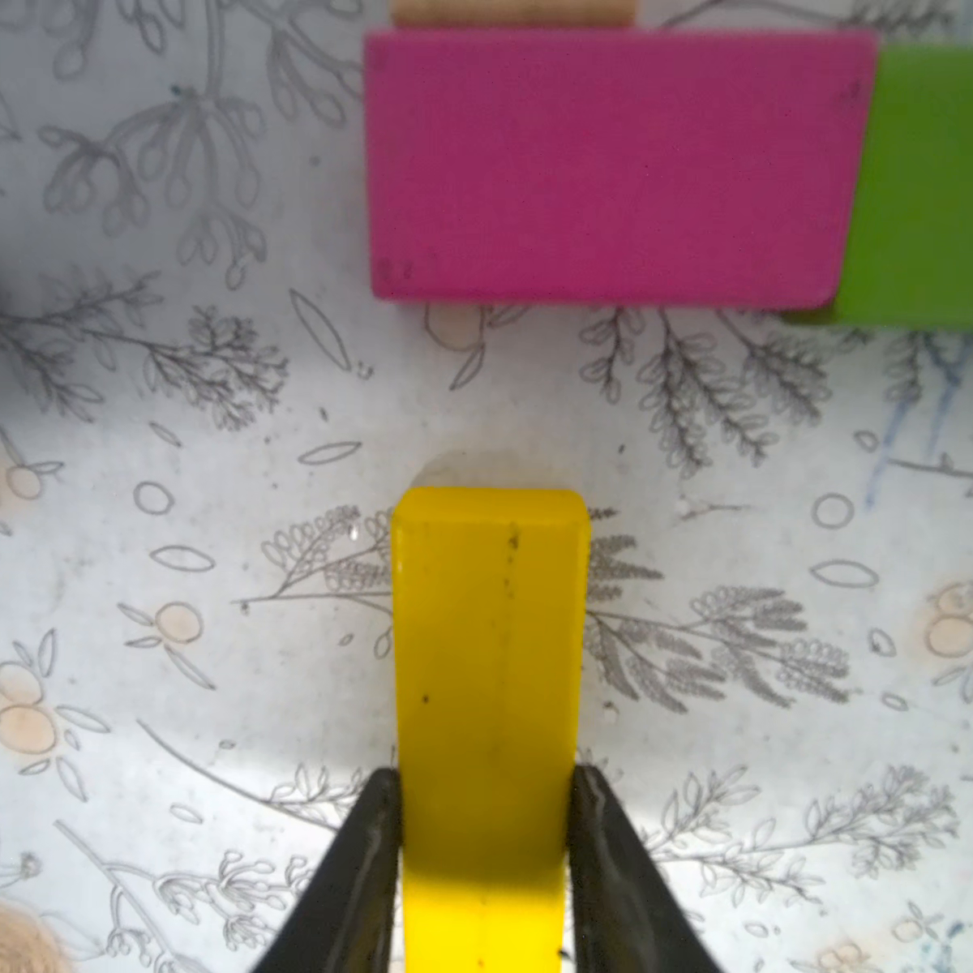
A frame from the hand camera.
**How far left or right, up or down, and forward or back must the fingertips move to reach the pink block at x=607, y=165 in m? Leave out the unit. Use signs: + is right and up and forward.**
+0.014, +0.091, +0.013

